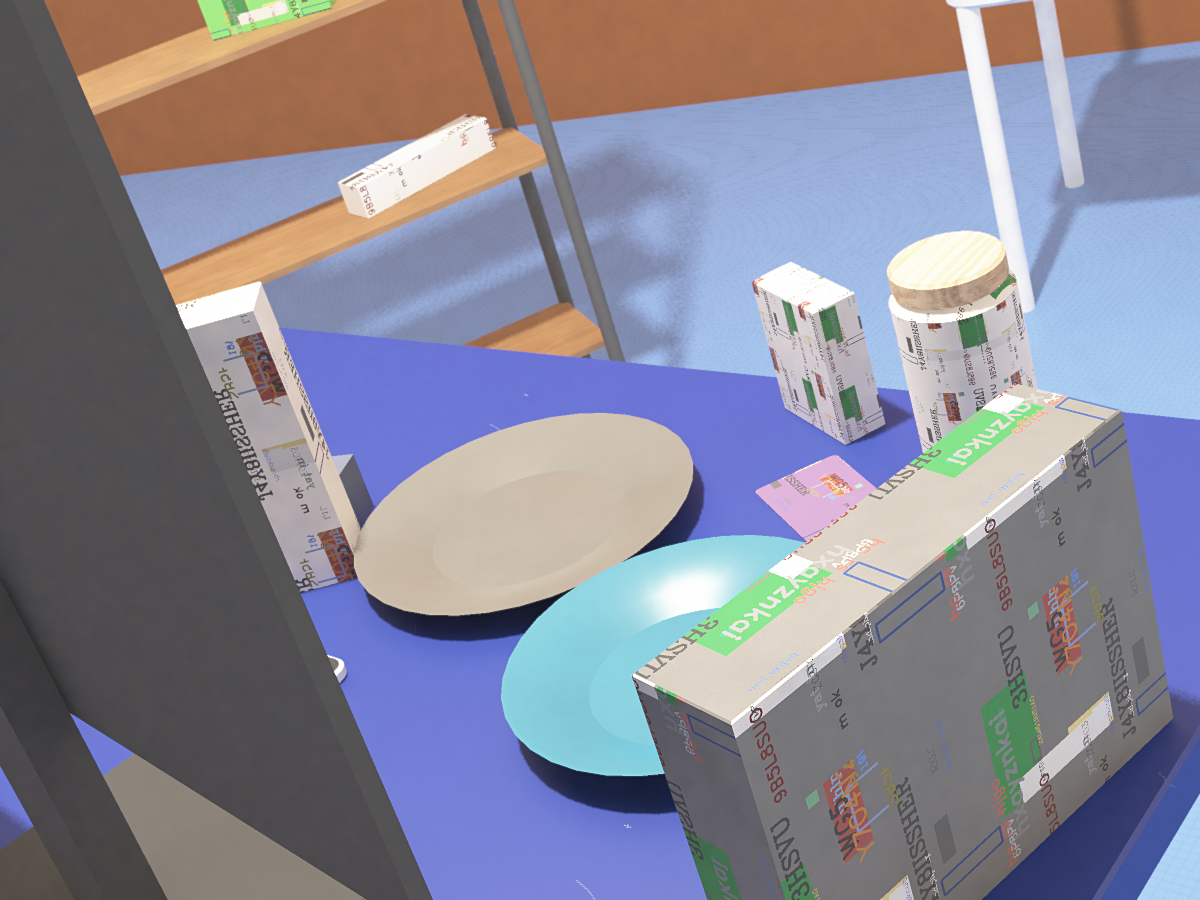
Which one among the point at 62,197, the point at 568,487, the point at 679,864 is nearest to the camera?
the point at 62,197

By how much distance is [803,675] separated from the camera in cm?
67.9

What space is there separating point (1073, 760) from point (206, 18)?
1.493m

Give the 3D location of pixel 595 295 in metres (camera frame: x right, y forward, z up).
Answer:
(-0.005, 2.227, 0.181)

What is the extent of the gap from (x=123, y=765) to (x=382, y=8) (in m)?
2.924

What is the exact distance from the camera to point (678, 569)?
1026 mm

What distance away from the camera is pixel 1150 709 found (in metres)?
0.827

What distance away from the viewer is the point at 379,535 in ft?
3.772

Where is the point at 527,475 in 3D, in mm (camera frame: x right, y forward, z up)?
(-45, 1185, -16)

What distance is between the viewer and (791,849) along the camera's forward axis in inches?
27.42

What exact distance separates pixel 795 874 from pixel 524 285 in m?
2.442

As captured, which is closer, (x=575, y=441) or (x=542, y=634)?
(x=542, y=634)

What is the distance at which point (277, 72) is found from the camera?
3.930 m

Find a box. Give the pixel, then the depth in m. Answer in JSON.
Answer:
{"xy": [923, 672], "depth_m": 0.722}

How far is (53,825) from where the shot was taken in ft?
2.863

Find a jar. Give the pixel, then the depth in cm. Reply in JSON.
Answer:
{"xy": [957, 328], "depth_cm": 96.5}

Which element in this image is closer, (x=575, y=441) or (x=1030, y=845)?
(x=1030, y=845)

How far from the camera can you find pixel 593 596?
1.022 meters

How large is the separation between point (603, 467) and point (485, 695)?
0.210m
